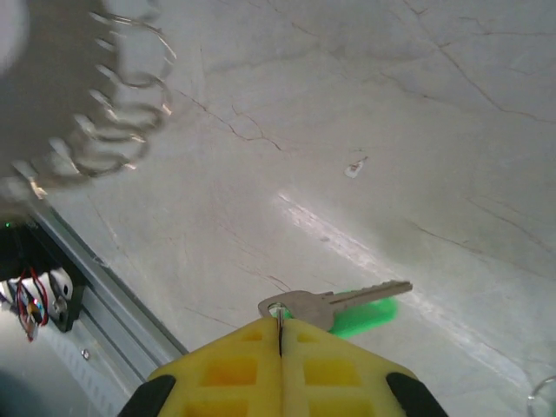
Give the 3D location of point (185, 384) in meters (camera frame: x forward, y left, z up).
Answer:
(0.061, 0.016, -0.032)

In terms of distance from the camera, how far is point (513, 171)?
0.11 m

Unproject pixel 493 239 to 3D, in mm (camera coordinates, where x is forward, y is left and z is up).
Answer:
(121, -79, -11)

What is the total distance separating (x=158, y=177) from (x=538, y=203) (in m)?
0.19

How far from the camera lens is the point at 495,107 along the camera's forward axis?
0.11 metres

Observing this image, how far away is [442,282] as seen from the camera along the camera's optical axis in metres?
0.13

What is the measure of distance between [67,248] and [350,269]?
0.844 ft

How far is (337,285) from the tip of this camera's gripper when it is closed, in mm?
71

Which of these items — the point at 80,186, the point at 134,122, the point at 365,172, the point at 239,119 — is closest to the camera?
the point at 365,172

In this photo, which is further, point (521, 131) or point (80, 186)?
point (80, 186)

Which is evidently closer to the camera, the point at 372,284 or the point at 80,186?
the point at 372,284

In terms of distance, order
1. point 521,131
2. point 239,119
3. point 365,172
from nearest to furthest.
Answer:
point 521,131, point 365,172, point 239,119

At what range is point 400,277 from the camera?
0.465 ft

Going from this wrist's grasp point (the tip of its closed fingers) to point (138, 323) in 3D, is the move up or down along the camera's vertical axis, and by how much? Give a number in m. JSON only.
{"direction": "down", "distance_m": 0.050}

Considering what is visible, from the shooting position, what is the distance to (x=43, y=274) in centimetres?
30.7

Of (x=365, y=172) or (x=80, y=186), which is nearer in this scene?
(x=365, y=172)

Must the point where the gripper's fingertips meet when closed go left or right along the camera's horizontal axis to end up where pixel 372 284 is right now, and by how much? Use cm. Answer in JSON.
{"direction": "right", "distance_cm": 4.1}

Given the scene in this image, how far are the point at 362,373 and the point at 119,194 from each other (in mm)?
218

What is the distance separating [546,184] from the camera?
11.0 cm

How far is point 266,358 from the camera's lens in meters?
0.07

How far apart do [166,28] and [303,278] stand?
0.508 feet

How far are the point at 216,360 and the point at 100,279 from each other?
0.24 metres

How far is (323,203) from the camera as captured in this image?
15.5 cm

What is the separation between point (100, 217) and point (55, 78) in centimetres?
11.1

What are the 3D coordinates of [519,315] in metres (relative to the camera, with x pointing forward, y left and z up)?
(0.121, -0.088, -0.038)

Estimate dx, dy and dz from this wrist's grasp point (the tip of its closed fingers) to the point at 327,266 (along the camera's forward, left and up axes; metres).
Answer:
(0.066, -0.024, 0.009)

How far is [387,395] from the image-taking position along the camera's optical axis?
0.185ft
